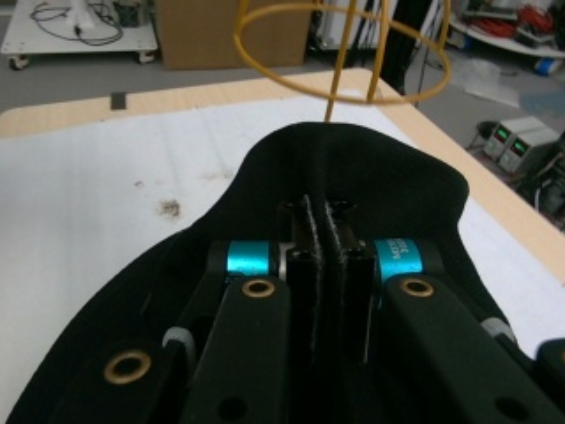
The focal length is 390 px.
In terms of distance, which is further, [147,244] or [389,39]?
[389,39]

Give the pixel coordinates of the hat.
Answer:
(376, 177)

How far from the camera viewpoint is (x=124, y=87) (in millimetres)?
1730

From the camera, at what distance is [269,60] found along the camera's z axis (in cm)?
202.9

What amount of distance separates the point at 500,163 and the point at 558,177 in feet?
0.923

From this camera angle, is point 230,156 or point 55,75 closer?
point 230,156

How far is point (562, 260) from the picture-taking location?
1.369 ft

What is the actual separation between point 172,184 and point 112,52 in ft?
6.134

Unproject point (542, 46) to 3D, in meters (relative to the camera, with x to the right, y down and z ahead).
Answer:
(1.626, -1.034, 2.417)

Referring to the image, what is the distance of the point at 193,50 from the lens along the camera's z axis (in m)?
1.881

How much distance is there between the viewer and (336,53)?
7.010 feet

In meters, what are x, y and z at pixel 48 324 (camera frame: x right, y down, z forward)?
(-0.182, 0.087, 0.292)

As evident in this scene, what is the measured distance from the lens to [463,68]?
7.769ft

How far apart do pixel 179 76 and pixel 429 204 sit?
1916 millimetres

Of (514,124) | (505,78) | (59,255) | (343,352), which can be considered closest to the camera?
(343,352)

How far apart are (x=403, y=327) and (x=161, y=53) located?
81.04 inches

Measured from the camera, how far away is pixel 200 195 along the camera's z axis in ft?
1.345

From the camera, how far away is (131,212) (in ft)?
1.249
